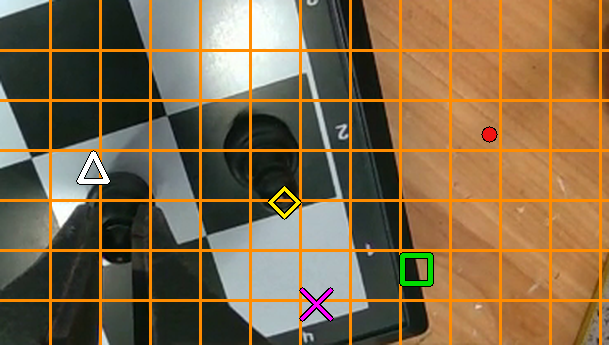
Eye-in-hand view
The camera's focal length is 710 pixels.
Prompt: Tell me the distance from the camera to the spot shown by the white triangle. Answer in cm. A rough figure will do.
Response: 15 cm

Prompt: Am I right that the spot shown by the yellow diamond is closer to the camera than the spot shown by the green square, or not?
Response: yes

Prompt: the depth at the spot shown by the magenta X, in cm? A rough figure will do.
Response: 18 cm

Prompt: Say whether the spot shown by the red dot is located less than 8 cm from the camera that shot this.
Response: no

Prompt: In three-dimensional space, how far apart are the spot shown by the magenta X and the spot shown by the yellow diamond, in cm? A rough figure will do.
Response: 5 cm

